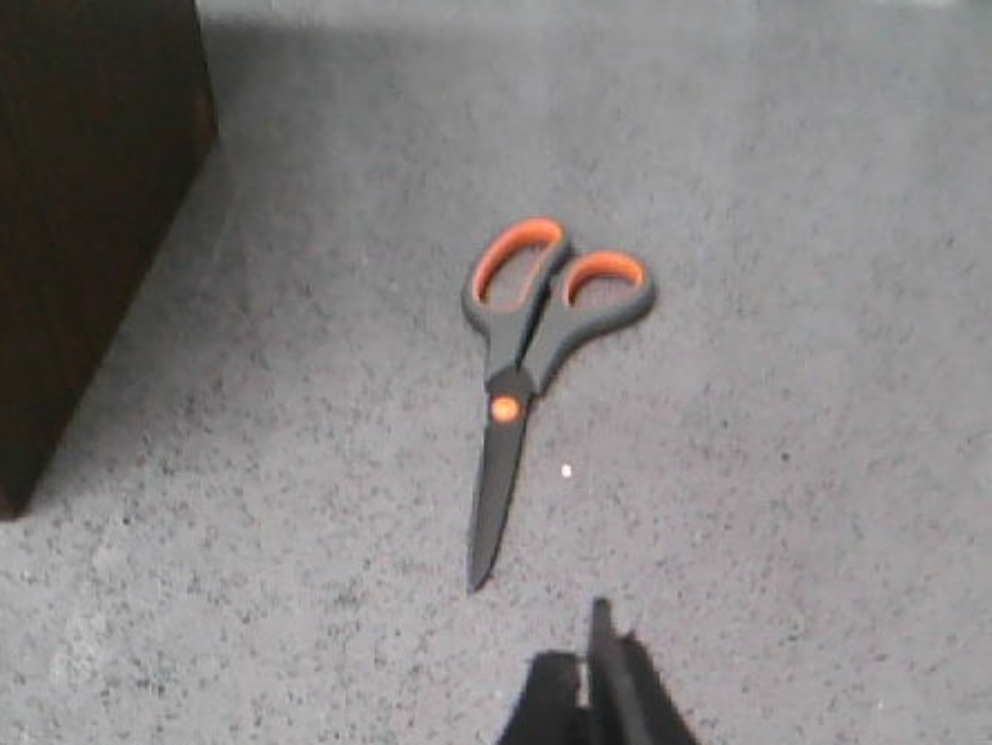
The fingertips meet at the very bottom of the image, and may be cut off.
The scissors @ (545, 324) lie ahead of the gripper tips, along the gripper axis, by 0.33 m.
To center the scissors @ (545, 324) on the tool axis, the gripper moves 0.02 m to the left and 0.04 m down.
